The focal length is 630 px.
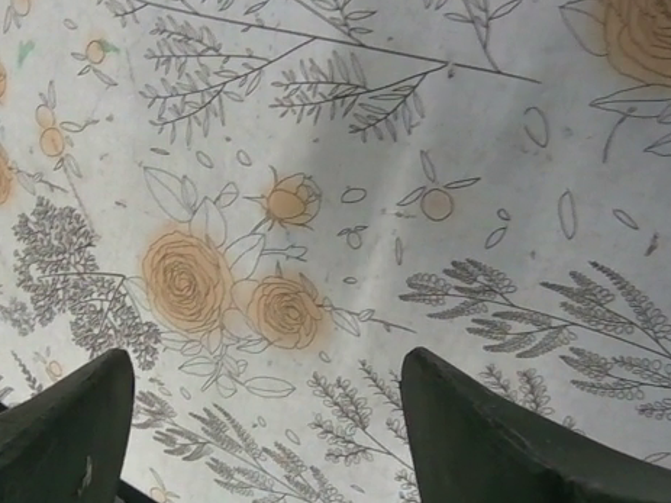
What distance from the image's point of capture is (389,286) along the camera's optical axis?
19.8 centimetres

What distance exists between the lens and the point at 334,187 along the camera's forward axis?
0.648 feet

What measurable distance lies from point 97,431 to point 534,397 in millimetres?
129

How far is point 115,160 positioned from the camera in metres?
0.227

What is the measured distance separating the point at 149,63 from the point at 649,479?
0.191 meters

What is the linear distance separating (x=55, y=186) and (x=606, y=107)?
0.639 feet

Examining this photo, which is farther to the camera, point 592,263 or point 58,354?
point 58,354

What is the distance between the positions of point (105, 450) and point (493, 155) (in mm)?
125

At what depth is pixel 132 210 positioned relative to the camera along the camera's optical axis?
230 millimetres

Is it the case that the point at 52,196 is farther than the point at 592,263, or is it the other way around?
the point at 52,196

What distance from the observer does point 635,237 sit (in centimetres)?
16.9

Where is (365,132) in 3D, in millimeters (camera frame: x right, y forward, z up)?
(8, 189, 35)

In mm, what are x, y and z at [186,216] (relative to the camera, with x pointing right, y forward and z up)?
(-54, 221, 12)

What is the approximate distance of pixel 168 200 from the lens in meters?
0.222

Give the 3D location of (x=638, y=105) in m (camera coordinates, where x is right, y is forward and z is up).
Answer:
(0.073, 0.162, 0.035)

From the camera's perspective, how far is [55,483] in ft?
0.295

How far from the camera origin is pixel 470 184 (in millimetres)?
182

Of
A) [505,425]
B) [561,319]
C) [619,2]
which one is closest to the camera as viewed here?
[505,425]

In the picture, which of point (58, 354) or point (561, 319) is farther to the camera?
point (58, 354)

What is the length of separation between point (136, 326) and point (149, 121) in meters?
0.082

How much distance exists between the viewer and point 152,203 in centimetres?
22.6

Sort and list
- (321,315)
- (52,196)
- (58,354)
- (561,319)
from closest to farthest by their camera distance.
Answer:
(561,319), (321,315), (52,196), (58,354)

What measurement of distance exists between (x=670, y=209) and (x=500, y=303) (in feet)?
0.160
